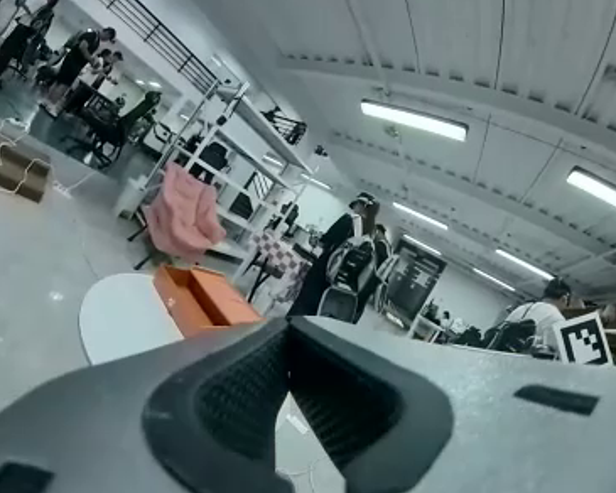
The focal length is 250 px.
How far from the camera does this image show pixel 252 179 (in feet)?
20.24

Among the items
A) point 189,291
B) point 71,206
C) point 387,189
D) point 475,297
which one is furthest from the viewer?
point 475,297

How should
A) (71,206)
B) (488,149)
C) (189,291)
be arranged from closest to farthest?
(189,291) < (71,206) < (488,149)

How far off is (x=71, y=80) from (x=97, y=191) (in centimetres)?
237.0

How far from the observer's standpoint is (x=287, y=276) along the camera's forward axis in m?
2.28

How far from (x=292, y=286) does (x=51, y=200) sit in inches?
90.56

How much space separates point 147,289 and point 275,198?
148.08 inches

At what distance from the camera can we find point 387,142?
3909mm

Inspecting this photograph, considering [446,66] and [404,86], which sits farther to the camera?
[404,86]

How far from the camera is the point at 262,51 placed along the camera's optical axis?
277.2cm

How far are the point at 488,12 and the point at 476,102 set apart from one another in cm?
81.7

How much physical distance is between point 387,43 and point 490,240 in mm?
4748

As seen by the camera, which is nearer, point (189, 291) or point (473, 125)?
point (189, 291)

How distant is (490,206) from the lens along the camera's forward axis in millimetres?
3510

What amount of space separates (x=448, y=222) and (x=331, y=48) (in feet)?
14.46

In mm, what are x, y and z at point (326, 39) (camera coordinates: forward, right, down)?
(2297, 262, -2307)

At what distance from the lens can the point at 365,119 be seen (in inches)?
140.72

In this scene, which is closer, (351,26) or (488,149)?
(351,26)

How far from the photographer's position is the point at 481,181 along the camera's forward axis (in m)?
3.35

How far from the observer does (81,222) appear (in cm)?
175.3

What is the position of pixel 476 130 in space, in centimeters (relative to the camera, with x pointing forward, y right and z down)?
(244.6, 195.1, -121.4)

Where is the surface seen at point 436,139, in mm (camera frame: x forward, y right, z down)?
(3068, 1758, -1368)

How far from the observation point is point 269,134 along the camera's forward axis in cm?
324.4
